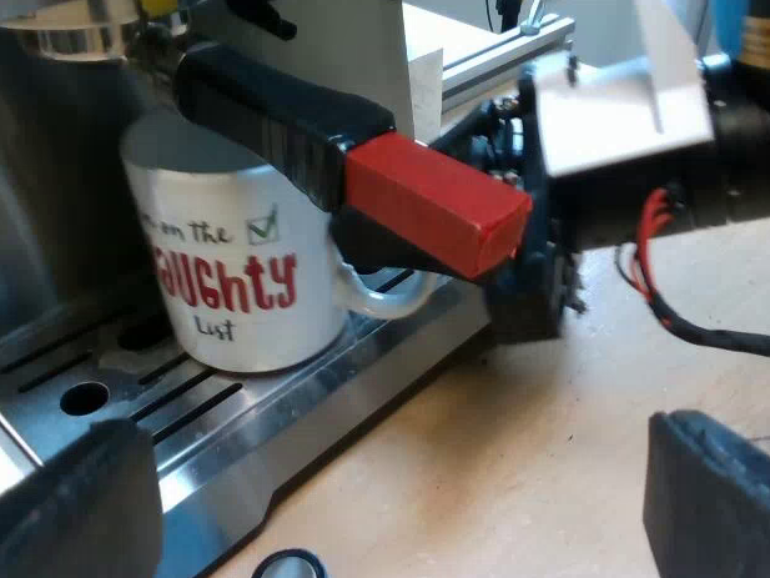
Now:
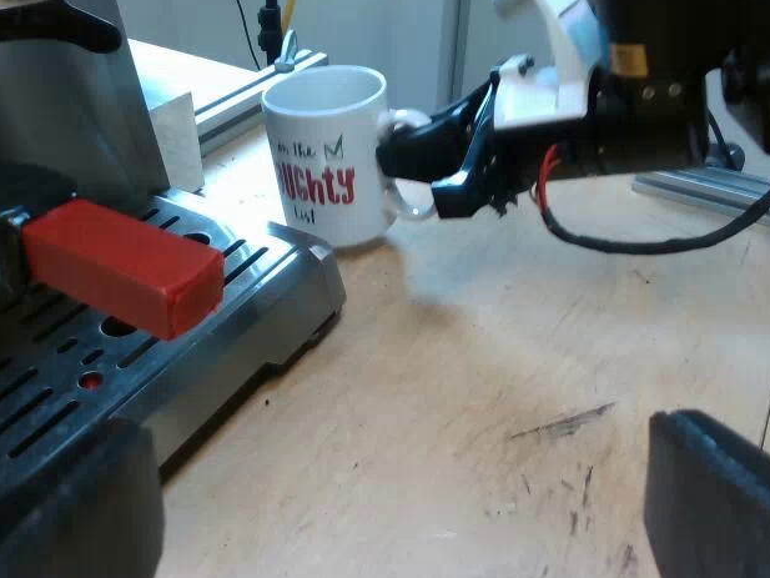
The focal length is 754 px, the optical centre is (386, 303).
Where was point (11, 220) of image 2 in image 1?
[339, 145]
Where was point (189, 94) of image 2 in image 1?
[441, 50]
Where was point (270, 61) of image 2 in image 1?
[507, 25]
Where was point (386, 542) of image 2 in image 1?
[598, 520]
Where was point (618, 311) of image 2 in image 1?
out of view
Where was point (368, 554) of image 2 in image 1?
[579, 528]
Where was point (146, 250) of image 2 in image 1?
[460, 186]
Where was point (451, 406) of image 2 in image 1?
[678, 397]
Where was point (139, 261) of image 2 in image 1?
[454, 195]
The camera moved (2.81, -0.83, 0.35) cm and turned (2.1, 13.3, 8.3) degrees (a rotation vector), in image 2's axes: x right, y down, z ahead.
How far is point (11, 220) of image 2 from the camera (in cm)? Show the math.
Same point in image 1: (339, 145)
Lens distortion: small
Corrected for the turn = (339, 145) rotated by (-2.1, -13.3, -8.3) degrees = (137, 189)
Parallax in x = 137 − 11 = 126 px
Pixels from centre = 137 − 386 = -249 px
Depth = (focal length × move right − pixels from centre × move ahead) / parallax = (754 × 2.81 − (-249) × 0.35) / 126 = (2118.74 − (-87.15)) / 126 = 2205.89 / 126 = 17.5 cm
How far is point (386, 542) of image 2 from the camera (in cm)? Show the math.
Same point in image 1: (598, 520)
Lens distortion: small
Corrected for the turn = (598, 520) rotated by (-2.1, -13.3, -8.3) degrees = (449, 521)
Parallax in x = 449 − 386 = 63 px
Pixels from centre = 449 − 386 = 63 px
Depth = (focal length × move right − pixels from centre × move ahead) / parallax = (754 × 2.81 − 63 × 0.35) / 63 = (2118.74 − 22.05) / 63 = 2096.69 / 63 = 33.3 cm
